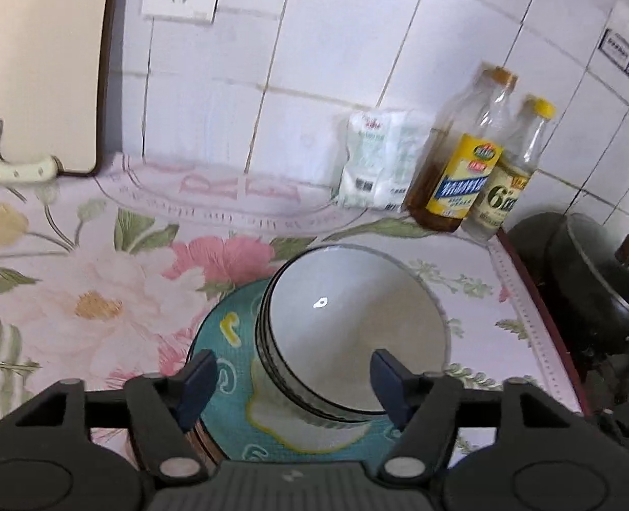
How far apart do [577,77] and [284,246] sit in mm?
523

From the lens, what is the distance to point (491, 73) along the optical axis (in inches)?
17.00

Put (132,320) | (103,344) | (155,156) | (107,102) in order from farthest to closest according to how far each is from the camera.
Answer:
(155,156) → (107,102) → (132,320) → (103,344)

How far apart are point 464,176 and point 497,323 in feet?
0.67

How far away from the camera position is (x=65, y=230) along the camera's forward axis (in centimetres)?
36.7

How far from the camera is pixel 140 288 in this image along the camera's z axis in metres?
0.35

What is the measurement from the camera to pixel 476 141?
46.1 centimetres

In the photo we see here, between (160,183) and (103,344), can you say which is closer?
(103,344)

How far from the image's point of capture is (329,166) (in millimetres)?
547

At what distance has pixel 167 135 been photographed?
481 millimetres

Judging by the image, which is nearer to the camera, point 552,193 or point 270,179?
point 270,179

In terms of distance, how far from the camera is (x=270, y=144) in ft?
1.68

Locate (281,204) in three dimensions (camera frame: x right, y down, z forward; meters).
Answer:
(-0.043, -0.068, 0.503)

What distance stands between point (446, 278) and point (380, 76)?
0.28 m

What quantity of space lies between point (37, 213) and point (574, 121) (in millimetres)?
798

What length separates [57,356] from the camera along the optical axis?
27.4 centimetres

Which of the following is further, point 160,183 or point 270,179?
point 270,179

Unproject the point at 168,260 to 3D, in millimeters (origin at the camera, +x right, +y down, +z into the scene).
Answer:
(-154, 4, 384)

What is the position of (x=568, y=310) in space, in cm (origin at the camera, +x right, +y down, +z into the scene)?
(39.6, 8.1, 49.6)

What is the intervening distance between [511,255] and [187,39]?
0.58 m

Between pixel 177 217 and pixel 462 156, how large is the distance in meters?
0.37

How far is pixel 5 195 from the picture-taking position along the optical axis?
1.201 ft

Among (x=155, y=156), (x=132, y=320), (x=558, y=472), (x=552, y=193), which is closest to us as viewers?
(x=558, y=472)
